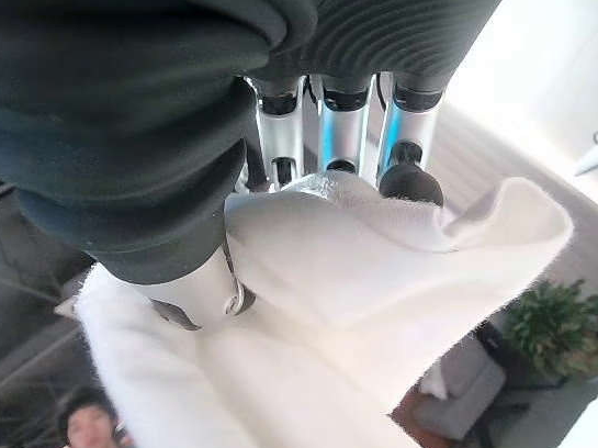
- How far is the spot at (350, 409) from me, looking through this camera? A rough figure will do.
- 0.09m
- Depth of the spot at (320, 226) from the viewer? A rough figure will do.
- 0.09m
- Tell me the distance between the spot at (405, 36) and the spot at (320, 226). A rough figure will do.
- 0.05m
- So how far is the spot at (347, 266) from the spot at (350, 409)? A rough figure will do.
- 0.04m
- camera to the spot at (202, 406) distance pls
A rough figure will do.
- 0.08m
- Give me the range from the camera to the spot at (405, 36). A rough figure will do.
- 0.09m
